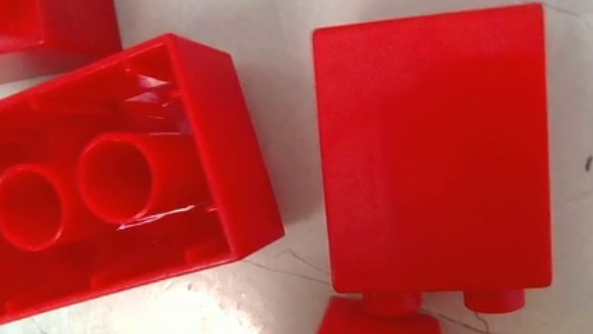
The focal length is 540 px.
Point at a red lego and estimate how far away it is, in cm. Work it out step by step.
Pixel: (115, 177)
Edges: (62, 76), (127, 287)
Size in pixels = sqrt((127 - 62)**2 + (287 - 76)**2) = 221 px
Actual size ~ 3.1 cm
Distance from the camera = focal length * actual size / size in pixels = 540 * 3.1 / 221 = 7.6 cm
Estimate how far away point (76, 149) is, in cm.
8.5
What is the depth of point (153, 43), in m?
0.071
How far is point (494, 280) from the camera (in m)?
0.076
